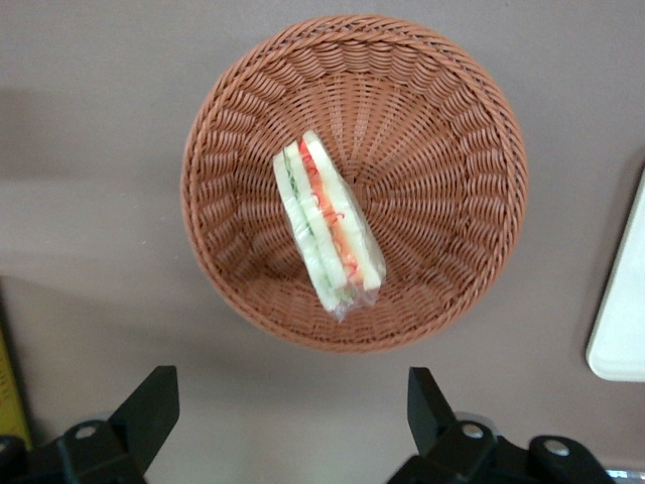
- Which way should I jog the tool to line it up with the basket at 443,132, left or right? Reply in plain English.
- For the basket at 443,132, it's right.
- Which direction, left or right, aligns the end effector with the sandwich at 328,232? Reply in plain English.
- Right, no doubt.
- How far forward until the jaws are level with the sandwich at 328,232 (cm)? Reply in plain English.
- Around 14.3 cm to go.
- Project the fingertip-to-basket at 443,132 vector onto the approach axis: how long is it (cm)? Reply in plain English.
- I'd say 20.8 cm.
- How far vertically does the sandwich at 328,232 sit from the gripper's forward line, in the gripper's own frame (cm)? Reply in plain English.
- Looks like 4.1 cm up.
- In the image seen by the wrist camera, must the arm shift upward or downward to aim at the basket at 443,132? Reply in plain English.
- Nudge it up.
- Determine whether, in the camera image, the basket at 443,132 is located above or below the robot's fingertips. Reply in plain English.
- The basket at 443,132 appears above the robot's fingertips in the camera image.
